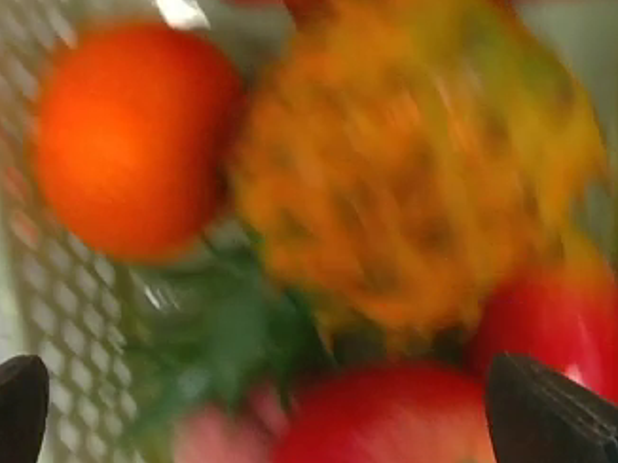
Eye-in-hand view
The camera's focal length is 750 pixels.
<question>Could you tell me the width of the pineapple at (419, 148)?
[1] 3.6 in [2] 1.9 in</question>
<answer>1</answer>
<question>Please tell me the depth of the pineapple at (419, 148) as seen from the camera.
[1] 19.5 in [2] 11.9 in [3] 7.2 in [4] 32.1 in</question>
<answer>3</answer>
